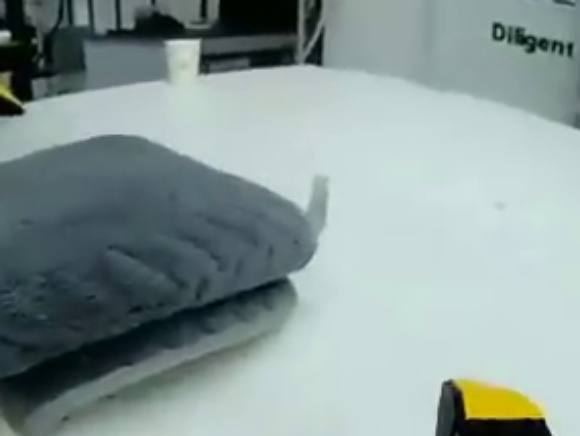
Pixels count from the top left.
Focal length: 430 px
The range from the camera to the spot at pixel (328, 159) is 0.4 m.
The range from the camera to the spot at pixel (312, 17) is 2.6 m.
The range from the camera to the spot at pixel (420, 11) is 2.3 m.
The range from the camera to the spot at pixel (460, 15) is 2.2 m.
